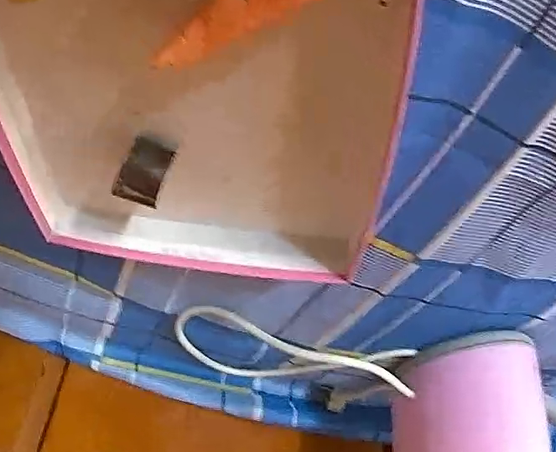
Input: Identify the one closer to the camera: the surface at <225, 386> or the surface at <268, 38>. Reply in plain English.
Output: Of the surface at <225, 386> and the surface at <268, 38>, the one in front from the camera's view is the surface at <268, 38>.
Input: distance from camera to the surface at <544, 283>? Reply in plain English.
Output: The camera is separated from the surface at <544, 283> by 0.364 m.
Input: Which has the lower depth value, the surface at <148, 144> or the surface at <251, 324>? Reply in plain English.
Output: Measured from the camera, the closer of the surface at <148, 144> and the surface at <251, 324> is the surface at <148, 144>.
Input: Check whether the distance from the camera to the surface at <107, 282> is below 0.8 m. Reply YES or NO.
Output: YES.
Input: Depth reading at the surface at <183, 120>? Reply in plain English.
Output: The surface at <183, 120> sits 0.245 m from the camera.
